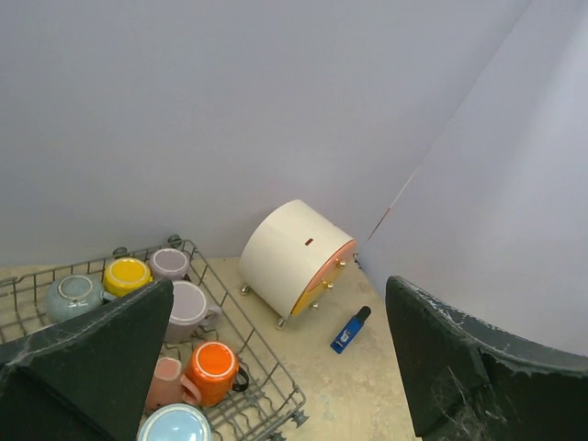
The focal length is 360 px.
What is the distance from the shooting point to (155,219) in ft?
2.58

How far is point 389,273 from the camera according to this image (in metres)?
1.13

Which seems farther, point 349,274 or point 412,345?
point 349,274

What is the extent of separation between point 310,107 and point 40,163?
512 millimetres

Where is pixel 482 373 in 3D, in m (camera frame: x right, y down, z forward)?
(0.038, 0.031, 0.073)

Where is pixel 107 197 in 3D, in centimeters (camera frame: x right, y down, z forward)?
(-38.0, -5.1, 70.4)

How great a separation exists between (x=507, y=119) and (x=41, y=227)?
103.6cm

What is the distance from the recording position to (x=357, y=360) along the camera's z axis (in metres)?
0.88

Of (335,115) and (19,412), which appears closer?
(19,412)

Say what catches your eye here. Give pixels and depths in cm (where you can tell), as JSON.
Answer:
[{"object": "rack", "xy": [249, 321]}, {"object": "orange cup", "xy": [212, 366], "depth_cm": 62.1}]

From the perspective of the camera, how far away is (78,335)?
0.277ft

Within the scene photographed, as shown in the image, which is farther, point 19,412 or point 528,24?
point 528,24

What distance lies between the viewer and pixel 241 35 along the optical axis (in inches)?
23.68

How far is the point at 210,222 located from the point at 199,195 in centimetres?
9.3

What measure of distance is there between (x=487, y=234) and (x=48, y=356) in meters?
0.95

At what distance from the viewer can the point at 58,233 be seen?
2.325ft

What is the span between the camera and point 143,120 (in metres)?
0.63

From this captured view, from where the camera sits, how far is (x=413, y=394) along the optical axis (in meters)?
0.11
